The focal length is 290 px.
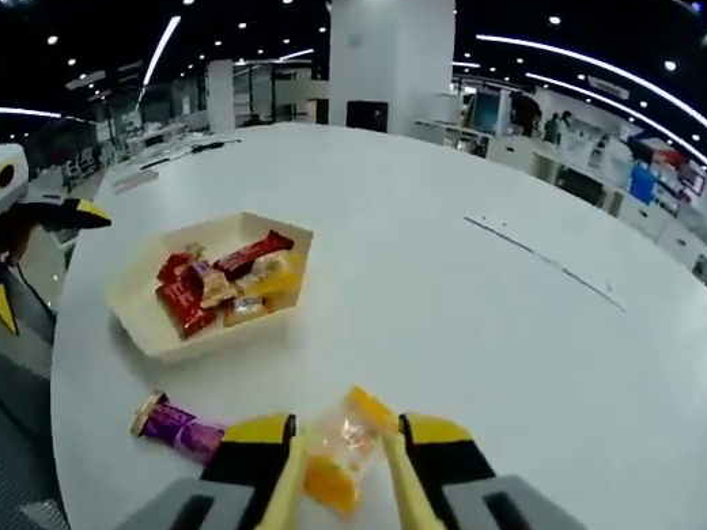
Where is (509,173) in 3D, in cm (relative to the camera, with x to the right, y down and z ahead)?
(49.3, -30.3, 78.6)

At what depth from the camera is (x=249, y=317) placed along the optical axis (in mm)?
216

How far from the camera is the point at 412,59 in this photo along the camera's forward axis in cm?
236.7

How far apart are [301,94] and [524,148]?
511.9cm

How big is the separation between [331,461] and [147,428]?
4.80 inches

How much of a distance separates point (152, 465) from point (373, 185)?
0.532 m

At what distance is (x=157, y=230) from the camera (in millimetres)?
379

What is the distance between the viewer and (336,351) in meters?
0.208

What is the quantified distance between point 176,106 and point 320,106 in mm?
3740

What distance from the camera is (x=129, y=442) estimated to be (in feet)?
0.395

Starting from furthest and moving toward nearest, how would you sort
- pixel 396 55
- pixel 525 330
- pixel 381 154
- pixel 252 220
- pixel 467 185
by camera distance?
pixel 396 55
pixel 381 154
pixel 467 185
pixel 252 220
pixel 525 330

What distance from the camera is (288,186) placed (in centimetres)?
52.1

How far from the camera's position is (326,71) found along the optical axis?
3.040m

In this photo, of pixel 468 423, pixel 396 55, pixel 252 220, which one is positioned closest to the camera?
pixel 468 423

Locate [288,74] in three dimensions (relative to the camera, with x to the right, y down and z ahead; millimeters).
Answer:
(-1399, -4315, 5261)

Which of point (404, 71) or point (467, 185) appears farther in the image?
point (404, 71)

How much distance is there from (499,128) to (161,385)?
2494 millimetres

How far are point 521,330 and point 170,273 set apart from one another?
35.2 cm

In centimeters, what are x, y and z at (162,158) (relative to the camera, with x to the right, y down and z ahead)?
(-77.3, -45.9, 92.6)

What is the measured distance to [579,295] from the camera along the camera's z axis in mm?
277

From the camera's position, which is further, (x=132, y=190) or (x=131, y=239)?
(x=132, y=190)

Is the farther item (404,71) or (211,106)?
(211,106)

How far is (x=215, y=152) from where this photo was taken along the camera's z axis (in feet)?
2.956
